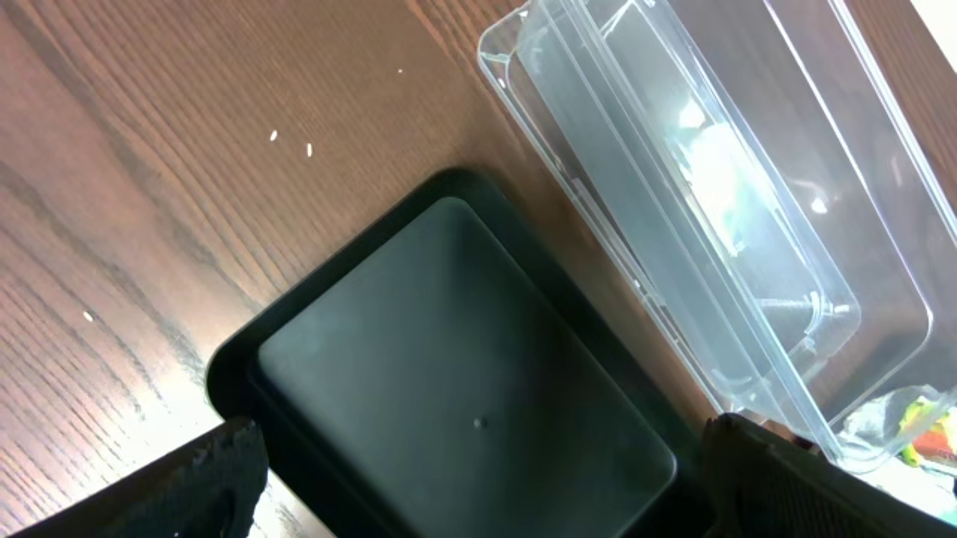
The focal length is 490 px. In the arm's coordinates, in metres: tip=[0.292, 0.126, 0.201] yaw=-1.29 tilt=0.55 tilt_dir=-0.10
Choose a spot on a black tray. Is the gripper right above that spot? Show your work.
Black tray: at (443, 389)
Going straight down, the gripper lands at: (403, 342)
Offset right in the picture ≈ 0.025 m
Offset up in the picture ≈ -0.029 m
Picture right, in the arm's axes = (cos(yaw), sin(yaw)) = (cos(-1.29), sin(-1.29)) = (0.277, -0.961)
Picture up, in the arm's axes = (-sin(yaw), cos(yaw)) = (0.961, 0.277)
Move = offset right × picture right + offset up × picture up = 0.025 × (0.277, -0.961) + (-0.029) × (0.961, 0.277) = (-0.021, -0.032) m
New position = tip + move = (0.292, 0.126) + (-0.021, -0.032) = (0.271, 0.094) m
Distance to move = √((-0.021)² + (-0.032)²) = 0.038 m
Lined up (within 0.02 m)? 0.038 ≥ 0.02, so no
